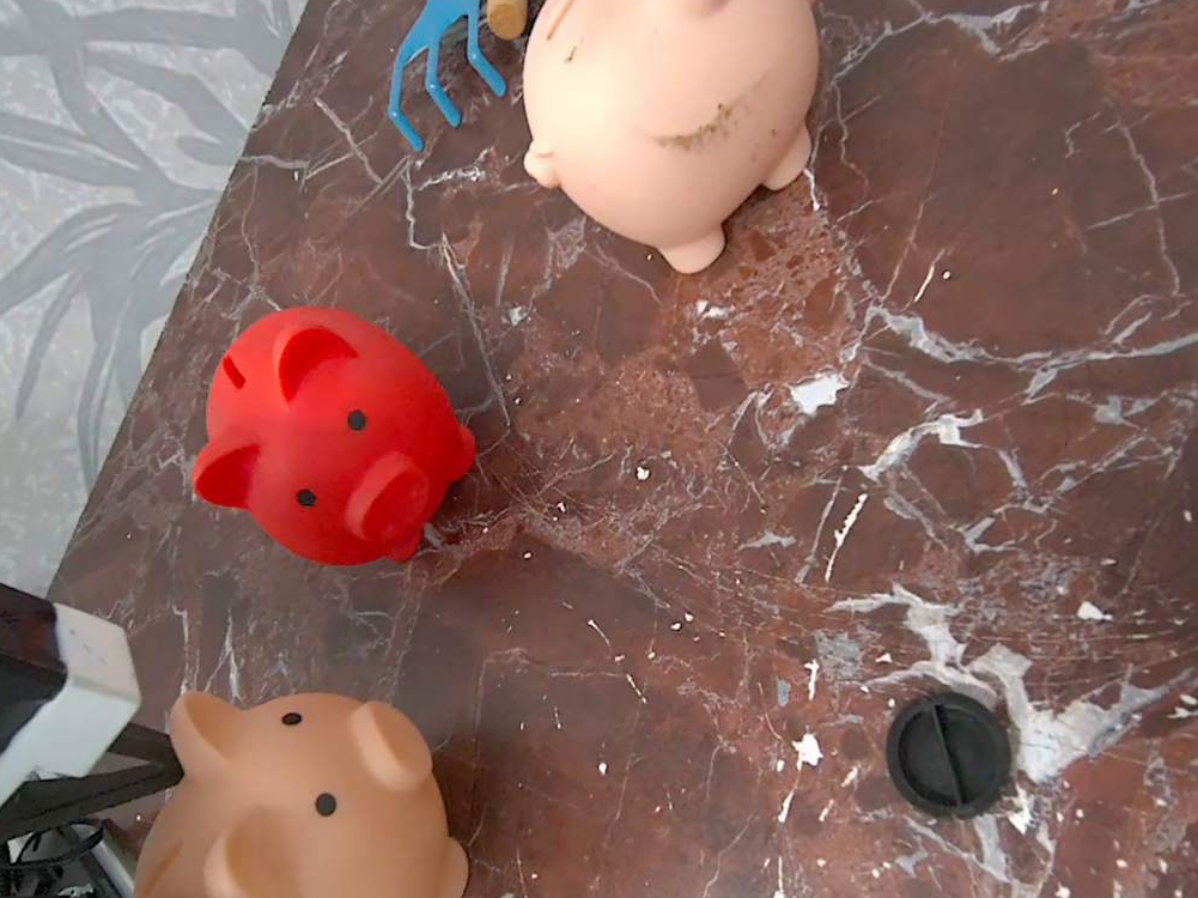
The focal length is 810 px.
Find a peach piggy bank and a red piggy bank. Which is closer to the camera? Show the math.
Peach piggy bank: pixel (672, 59), depth ≈ 27.8 cm
Red piggy bank: pixel (336, 443), depth ≈ 32.8 cm
Compare the depths: 27.8 < 32.8
Closer to the camera: peach piggy bank
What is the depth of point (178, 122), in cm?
65.8
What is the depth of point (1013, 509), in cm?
26.1
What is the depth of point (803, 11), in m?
0.292
